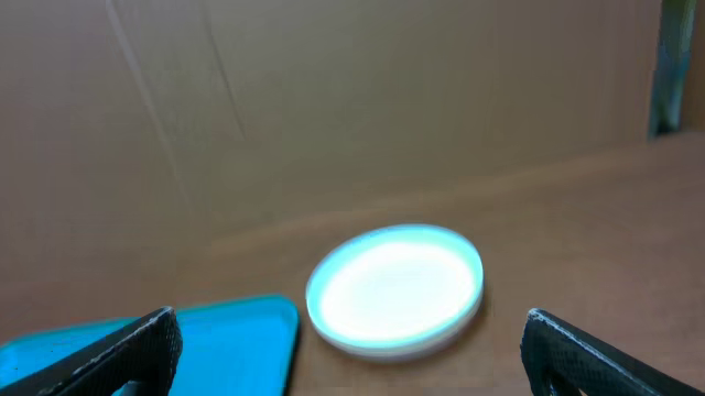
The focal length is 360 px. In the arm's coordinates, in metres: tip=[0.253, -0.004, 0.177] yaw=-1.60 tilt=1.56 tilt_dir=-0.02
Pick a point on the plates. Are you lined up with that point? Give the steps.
Plates: pixel (393, 288)
Where the gripper would land if it went straight down: below the image
Offset right in the image ≈ 0.003 m
Offset up in the image ≈ 0.241 m
Image right, in the arm's axes = (cos(yaw), sin(yaw)) = (cos(-1.60), sin(-1.60)) = (-0.029, -1.000)
Image up, in the arm's axes = (-sin(yaw), cos(yaw)) = (1.000, -0.029)
Move = offset right × image right + offset up × image up = 0.003 × (-0.029, -1.000) + 0.241 × (1.000, -0.029) = (0.241, -0.010) m
New position = tip + move = (0.253, -0.004) + (0.241, -0.010) = (0.494, -0.014) m
Distance to move = √(0.241² + (-0.010)²) = 0.241 m
Lined up (within 0.02 m)? 0.241 ≥ 0.02, so no
